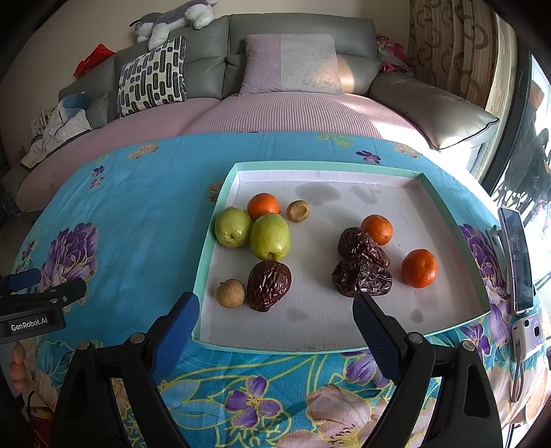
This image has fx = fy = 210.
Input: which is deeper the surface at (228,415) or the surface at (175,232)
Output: The surface at (175,232)
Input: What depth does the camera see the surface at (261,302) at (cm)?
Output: 16.3 cm
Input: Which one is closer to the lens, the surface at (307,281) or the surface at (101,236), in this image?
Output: The surface at (307,281)
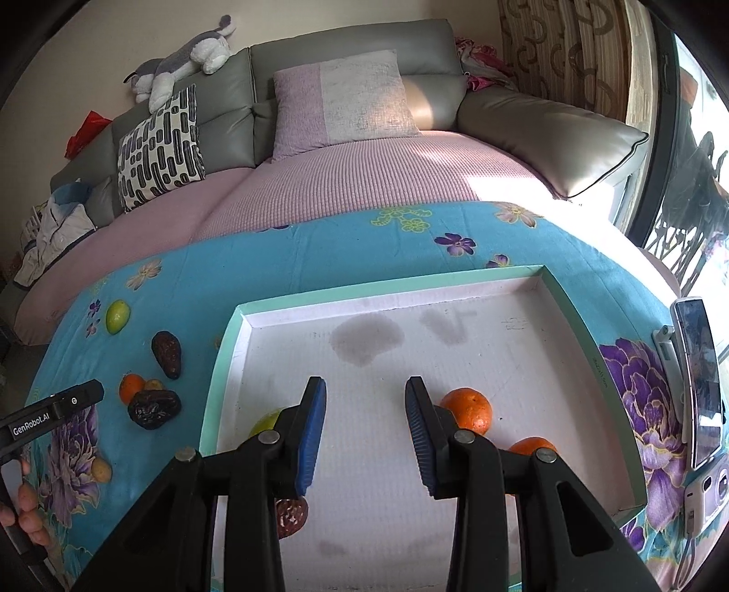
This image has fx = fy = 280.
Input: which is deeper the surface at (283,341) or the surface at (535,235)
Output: The surface at (535,235)
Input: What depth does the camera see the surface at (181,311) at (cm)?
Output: 29.4 cm
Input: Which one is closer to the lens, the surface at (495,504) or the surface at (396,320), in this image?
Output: The surface at (495,504)
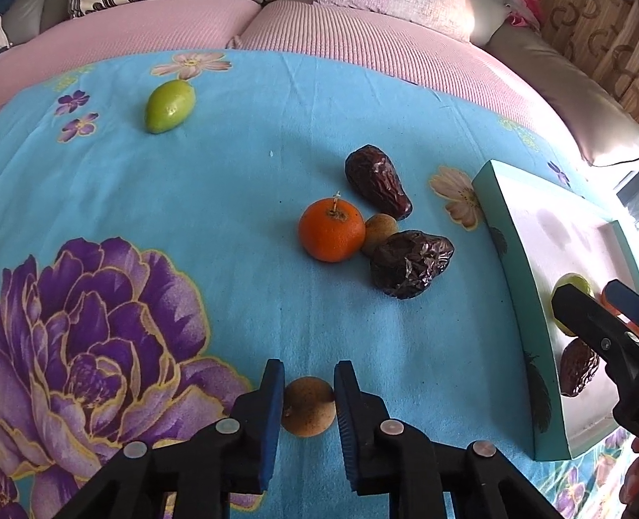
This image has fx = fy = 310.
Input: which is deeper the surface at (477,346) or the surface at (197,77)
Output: The surface at (197,77)
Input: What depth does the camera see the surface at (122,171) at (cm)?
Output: 17.5 cm
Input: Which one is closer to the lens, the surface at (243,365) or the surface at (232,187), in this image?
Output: The surface at (243,365)
